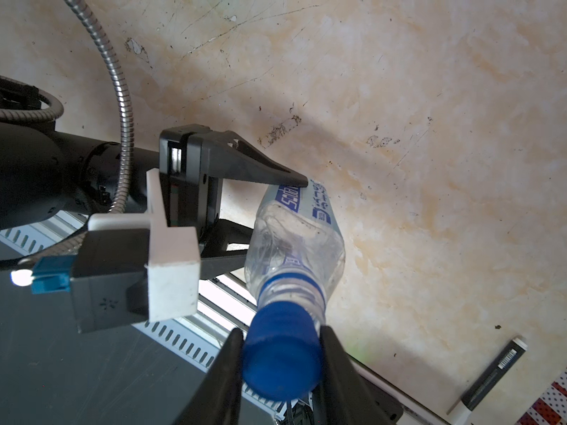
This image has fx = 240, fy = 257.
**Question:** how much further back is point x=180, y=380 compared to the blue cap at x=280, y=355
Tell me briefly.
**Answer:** By about 26.6 cm.

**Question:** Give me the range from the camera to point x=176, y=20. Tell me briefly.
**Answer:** Point x=176, y=20 sits about 27.3 cm away.

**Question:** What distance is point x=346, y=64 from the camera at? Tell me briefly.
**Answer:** About 28.1 cm.

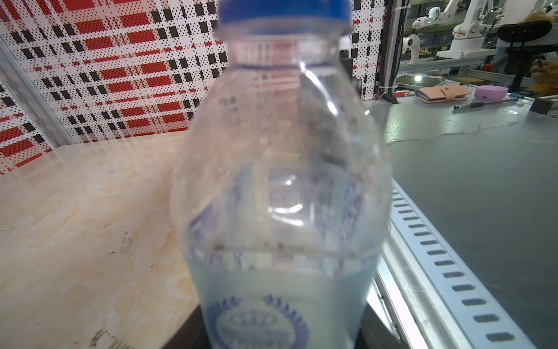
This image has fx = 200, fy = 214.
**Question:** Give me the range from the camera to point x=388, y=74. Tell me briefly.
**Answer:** Point x=388, y=74 sits about 57.4 cm away.

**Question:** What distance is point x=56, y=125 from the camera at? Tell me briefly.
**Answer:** About 60.3 cm.

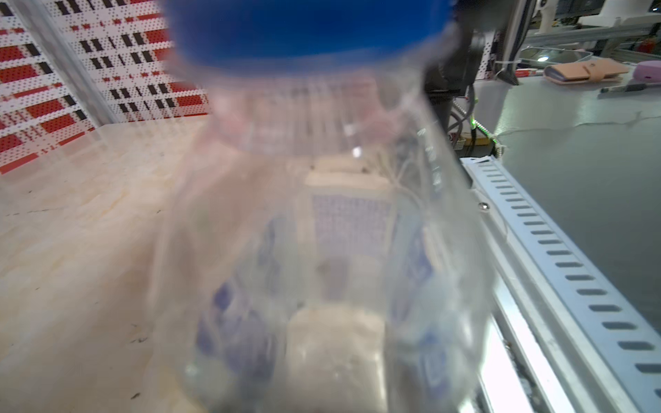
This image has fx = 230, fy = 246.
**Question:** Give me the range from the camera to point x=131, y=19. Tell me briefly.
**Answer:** Point x=131, y=19 sits about 52.7 cm away.

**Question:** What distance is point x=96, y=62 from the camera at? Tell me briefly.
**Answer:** About 58.7 cm.

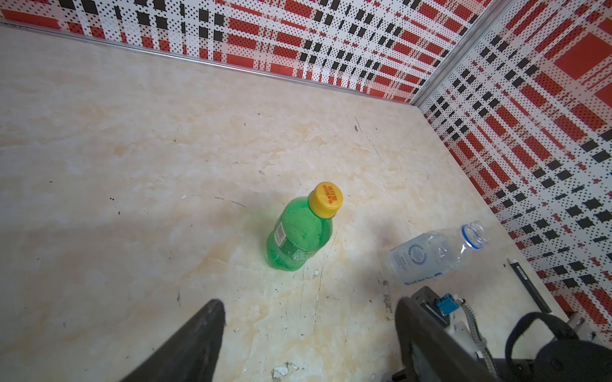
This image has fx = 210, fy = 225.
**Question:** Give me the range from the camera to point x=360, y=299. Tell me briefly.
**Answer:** Point x=360, y=299 sits about 32.8 cm away.

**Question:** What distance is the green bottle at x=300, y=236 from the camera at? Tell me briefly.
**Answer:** About 22.4 cm.

